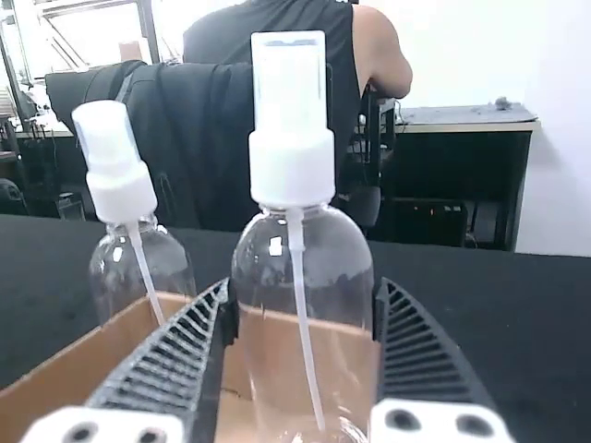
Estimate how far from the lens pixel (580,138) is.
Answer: About 143.5 centimetres from the camera.
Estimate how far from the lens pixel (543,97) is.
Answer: About 151.7 centimetres from the camera.
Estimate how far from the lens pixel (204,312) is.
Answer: About 11.5 centimetres from the camera.
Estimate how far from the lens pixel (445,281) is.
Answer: About 28.3 centimetres from the camera.
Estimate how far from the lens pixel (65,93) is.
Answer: About 60.4 centimetres from the camera.
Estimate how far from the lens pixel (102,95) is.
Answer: About 59.2 centimetres from the camera.
